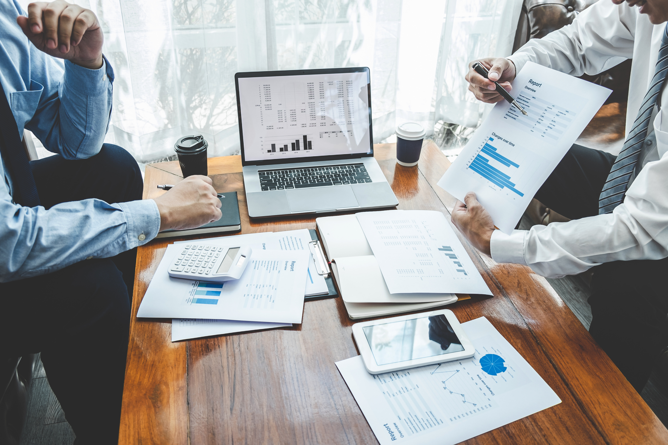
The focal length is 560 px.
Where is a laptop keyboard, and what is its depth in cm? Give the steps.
Pixel: (314, 176)
Opposite edges: (260, 180), (367, 173)
Size in the image = √((367 − 260)² + (180 − 173)²) = 107 px
Actual size ≈ 25.0 cm
Distance = focal length × actual size / size in the image = 560 × 25.0 / 107 = 130.8 cm
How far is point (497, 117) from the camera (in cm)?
115.6
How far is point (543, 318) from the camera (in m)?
0.995
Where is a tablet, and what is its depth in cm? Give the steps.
Pixel: (411, 341)
Opposite edges: (358, 345), (466, 337)
Size in the image = √((466 − 358)² + (345 − 337)²) = 108 px
Actual size ≈ 17.7 cm
Distance = focal length × actual size / size in the image = 560 × 17.7 / 108 = 91.8 cm
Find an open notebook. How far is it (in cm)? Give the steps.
Pixel: (366, 273)
Opposite edges: (315, 220), (410, 311)
Size in the image = √((410 − 315)² + (311 − 220)²) = 132 px
Actual size ≈ 23.5 cm
Distance = focal length × actual size / size in the image = 560 × 23.5 / 132 = 99.7 cm
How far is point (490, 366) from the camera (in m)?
0.906
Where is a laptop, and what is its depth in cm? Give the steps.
Pixel: (309, 143)
Opposite edges: (264, 72), (352, 209)
Size in the image = √((352 − 264)² + (209 − 72)²) = 163 px
Actual size ≈ 38.2 cm
Distance = focal length × actual size / size in the image = 560 × 38.2 / 163 = 131.2 cm
